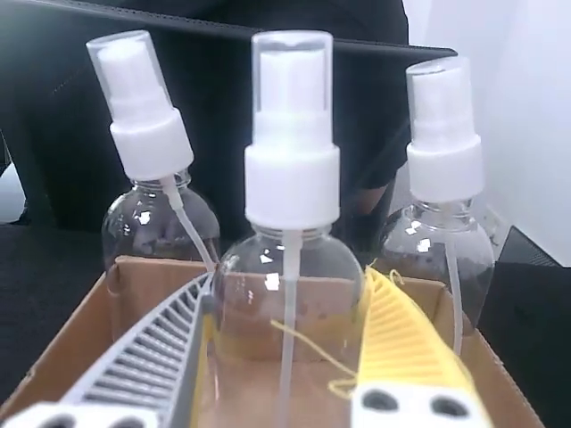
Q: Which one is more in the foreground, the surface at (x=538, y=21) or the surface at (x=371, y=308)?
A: The surface at (x=371, y=308)
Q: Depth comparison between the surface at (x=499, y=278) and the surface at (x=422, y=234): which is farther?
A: The surface at (x=499, y=278)
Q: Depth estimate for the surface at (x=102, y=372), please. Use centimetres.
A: About 8 centimeters
